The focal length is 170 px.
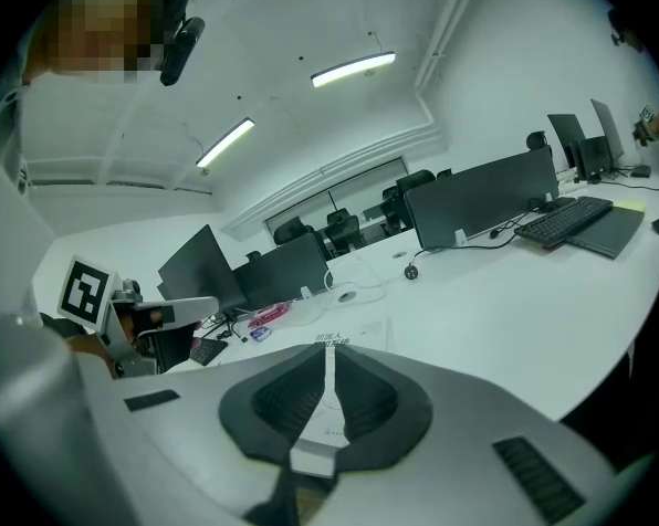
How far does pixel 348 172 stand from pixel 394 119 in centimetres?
138.2

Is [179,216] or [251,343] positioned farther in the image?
[179,216]

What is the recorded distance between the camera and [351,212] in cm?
370.3

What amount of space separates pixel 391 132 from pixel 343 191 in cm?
159.3

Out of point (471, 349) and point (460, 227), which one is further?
point (460, 227)

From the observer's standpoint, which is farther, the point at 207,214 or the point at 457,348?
the point at 207,214

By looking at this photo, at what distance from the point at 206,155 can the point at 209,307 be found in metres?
3.092

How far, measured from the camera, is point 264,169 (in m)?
3.193

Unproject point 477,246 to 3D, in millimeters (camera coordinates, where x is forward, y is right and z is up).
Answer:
(448, 489, 53)

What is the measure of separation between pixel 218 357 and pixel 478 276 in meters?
0.848

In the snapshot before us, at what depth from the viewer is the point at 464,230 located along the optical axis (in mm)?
515

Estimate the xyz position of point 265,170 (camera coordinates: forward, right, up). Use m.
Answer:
(3.197, -1.364, 1.979)

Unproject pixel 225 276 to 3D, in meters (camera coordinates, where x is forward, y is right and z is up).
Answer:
(0.626, -0.431, -0.058)

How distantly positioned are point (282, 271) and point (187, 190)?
4.259 metres

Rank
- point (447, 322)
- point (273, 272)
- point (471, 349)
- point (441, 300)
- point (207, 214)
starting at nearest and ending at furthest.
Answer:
point (471, 349) < point (447, 322) < point (441, 300) < point (273, 272) < point (207, 214)

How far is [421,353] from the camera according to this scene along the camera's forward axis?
0.235 meters

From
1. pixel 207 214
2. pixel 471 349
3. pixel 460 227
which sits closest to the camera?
pixel 471 349

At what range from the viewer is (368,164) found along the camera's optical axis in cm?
309.0

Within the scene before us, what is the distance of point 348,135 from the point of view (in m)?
2.710

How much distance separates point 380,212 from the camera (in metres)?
3.264

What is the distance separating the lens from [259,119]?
2.331 metres

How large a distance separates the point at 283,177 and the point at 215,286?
3184mm

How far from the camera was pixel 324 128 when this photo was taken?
2.732m
